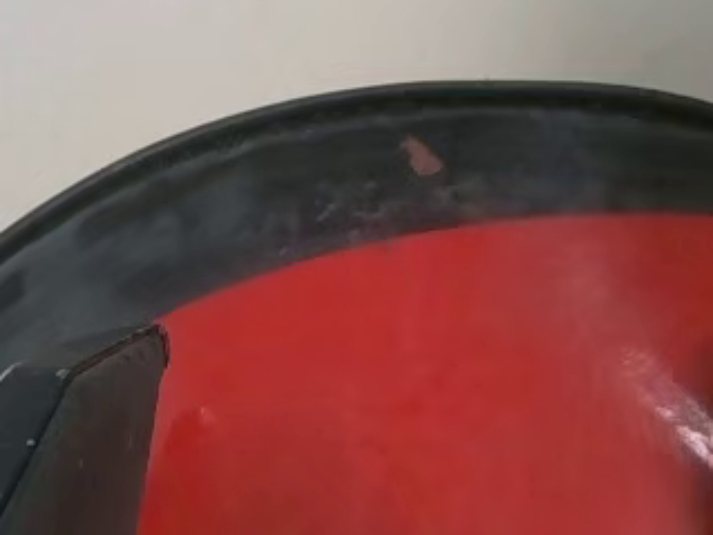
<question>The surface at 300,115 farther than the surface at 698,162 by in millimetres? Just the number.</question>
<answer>21</answer>
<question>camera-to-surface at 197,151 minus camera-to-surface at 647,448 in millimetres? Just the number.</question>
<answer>42</answer>
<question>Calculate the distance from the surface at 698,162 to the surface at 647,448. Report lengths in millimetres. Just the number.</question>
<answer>47</answer>
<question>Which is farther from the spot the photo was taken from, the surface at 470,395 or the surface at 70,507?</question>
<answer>surface at 470,395</answer>
